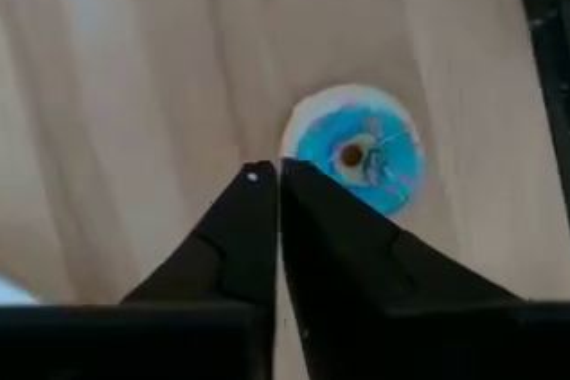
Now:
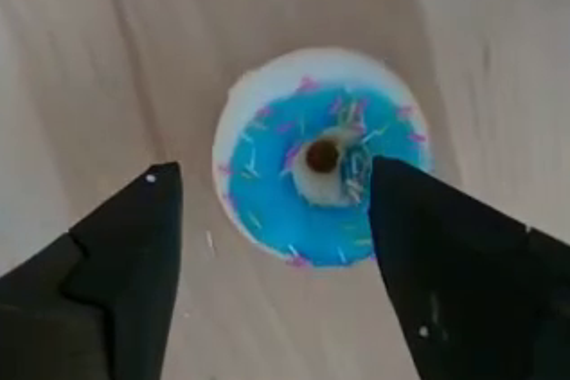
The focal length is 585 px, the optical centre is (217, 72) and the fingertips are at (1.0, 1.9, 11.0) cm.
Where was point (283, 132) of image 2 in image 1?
[328, 136]
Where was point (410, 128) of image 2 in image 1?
[410, 137]
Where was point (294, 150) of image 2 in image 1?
[335, 149]
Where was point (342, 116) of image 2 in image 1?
[366, 128]
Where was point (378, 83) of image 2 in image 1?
[389, 108]
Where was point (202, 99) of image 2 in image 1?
[272, 115]
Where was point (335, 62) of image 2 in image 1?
[361, 94]
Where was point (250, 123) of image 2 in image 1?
[308, 130]
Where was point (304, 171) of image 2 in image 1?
[340, 164]
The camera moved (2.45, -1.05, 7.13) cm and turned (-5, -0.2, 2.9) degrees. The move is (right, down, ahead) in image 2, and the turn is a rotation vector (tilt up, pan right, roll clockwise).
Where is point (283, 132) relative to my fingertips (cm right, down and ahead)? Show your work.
Same point in image 1: (328, 136)
Lens distortion: small
Corrected for the turn = (328, 136) rotated by (5, 0.2, -2.9) degrees = (331, 79)
Shift in y = 79 − 132 = -53 px
Pixels from centre = 79 − 72 = 7 px
Depth = (focal length × move down − pixels from centre × move ahead) / shift = (585 × (-1.05) − 7 × 7.13) / (-53) = (-614.25 − 49.91) / (-53) = -664.16 / (-53) = 12.5 cm
Right of the camera = (x − centre x) × depth / focal length = (283 − 217) × 12.5 / 585 = 1.4 cm
Down from the camera = (y − centre y) × depth / focal length = (132 − 72) × 12.5 / 585 = 1.3 cm
From the fingertips = (right, down, depth) − fingertips = (1.4, 1.3, 12.5) − (1.0, 1.9, 11.0) = (0.4, -0.6, 1.5) cm
Between the fingers? no
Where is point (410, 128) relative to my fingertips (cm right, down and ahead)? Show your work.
Same point in image 1: (410, 137)
Lens distortion: small
Corrected for the turn = (410, 137) rotated by (5, 0.2, -2.9) degrees = (413, 76)
Shift in y = 76 − 128 = -52 px
Pixels from centre = 76 − 72 = 4 px
Depth = (focal length × move down − pixels from centre × move ahead) / shift = (585 × (-1.05) − 4 × 7.13) / (-52) = (-614.25 − 28.52) / (-52) = -642.77 / (-52) = 12.4 cm
Right of the camera = (x − centre x) × depth / focal length = (410 − 217) × 12.4 / 585 = 4.1 cm
Down from the camera = (y − centre y) × depth / focal length = (128 − 72) × 12.4 / 585 = 1.2 cm
From the fingertips = (right, down, depth) − fingertips = (4.1, 1.2, 12.4) − (1.0, 1.9, 11.0) = (3.1, -0.7, 1.4) cm
Between the fingers? no
